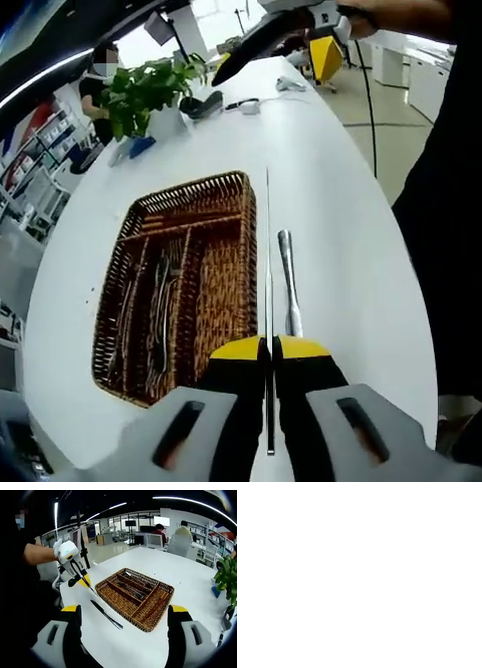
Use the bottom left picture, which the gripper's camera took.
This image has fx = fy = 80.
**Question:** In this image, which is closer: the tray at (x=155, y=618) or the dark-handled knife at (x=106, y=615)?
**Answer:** The tray

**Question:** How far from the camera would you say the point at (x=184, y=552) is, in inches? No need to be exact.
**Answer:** 38 in

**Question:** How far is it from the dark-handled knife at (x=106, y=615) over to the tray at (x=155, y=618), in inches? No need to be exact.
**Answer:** 8 in

